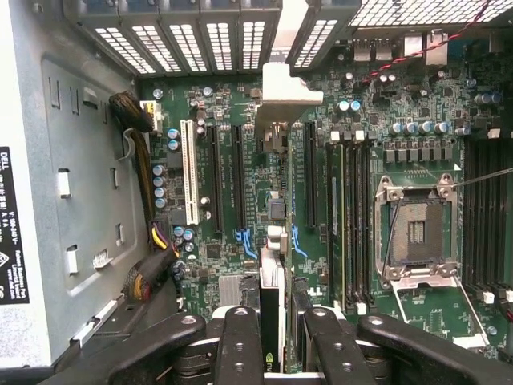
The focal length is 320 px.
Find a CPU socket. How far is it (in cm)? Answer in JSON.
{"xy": [417, 233], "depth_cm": 28.2}
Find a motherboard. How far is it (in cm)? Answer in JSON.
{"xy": [225, 265], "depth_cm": 27.9}
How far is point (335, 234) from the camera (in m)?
0.27
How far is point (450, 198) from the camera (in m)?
0.28
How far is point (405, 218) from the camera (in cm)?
27.9
